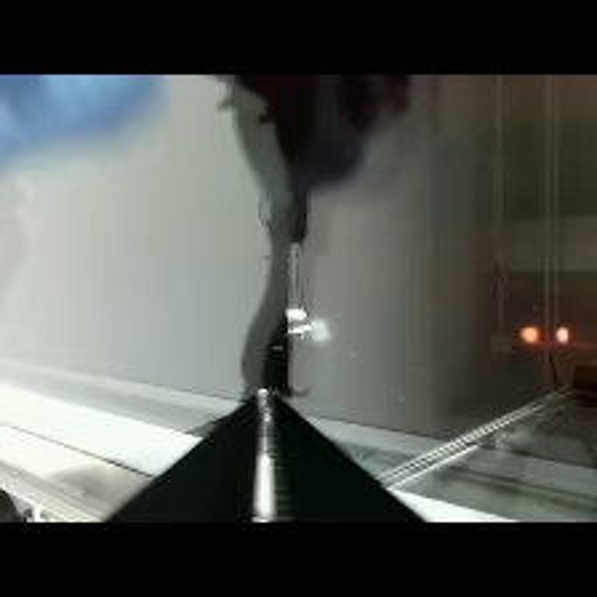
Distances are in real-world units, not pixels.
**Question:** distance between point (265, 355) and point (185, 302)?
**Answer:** 8.4 cm

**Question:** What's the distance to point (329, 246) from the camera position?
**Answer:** 34.6 cm

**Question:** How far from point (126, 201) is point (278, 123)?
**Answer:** 16.6 cm

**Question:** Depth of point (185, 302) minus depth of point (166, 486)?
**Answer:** 31.3 cm

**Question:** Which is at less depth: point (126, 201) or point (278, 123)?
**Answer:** point (278, 123)

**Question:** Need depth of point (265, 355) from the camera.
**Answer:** 39.6 cm

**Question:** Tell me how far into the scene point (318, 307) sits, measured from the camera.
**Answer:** 35.9 cm

